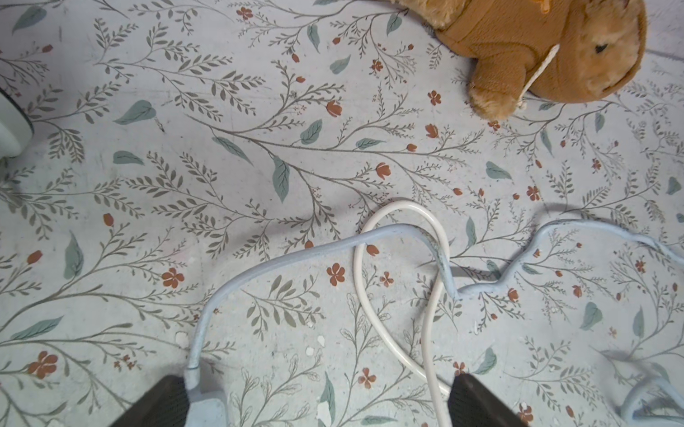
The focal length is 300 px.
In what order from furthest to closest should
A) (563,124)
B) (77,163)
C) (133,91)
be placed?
(563,124) → (133,91) → (77,163)

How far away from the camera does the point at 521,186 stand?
1.051 ft

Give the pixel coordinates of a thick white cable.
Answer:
(401, 205)

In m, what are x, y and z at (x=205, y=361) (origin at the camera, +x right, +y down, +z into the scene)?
(-0.097, 0.099, 0.208)

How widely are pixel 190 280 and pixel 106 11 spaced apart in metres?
0.239

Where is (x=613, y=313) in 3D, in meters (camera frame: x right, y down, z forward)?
(0.260, 0.091, 0.306)

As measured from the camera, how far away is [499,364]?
263 millimetres

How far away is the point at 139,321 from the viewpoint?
0.204 meters

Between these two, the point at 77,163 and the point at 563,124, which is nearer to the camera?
the point at 77,163

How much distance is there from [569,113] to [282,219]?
1.152 feet

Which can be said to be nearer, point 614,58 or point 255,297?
point 255,297

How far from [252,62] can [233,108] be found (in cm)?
5.0

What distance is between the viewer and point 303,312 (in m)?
0.234

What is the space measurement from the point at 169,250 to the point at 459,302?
0.241 m

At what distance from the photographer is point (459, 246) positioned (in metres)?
0.283

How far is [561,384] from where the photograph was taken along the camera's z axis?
273 mm

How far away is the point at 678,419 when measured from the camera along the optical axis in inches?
11.47

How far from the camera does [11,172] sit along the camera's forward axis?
0.208 meters
